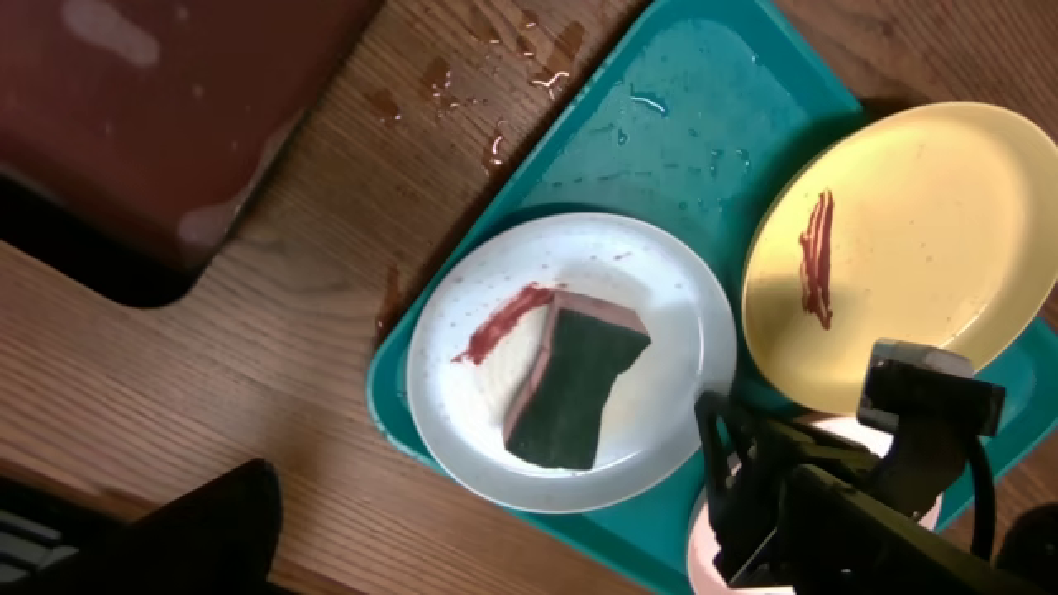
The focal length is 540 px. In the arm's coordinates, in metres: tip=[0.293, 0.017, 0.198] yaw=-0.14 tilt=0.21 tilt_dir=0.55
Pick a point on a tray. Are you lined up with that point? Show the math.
Tray: pixel (711, 106)
Spot straight below the gripper: (469, 245)
Error right in the picture ≈ 0.128 m
Error up in the picture ≈ 0.071 m
Picture right, in the arm's axes = (cos(yaw), sin(yaw)) = (cos(-0.14), sin(-0.14)) = (0.990, -0.140)
Picture up, in the arm's axes = (-sin(yaw), cos(yaw)) = (0.140, 0.990)
Move = error right × picture right + error up × picture up = 0.128 × (0.990, -0.140) + 0.071 × (0.140, 0.990) = (0.137, 0.052) m
New position = tip + move = (0.293, 0.017) + (0.137, 0.052) = (0.430, 0.069) m
Distance to move = √(0.137² + 0.052²) = 0.147 m
Lined up (within 0.02 m)? 0.147 ≥ 0.02, so no
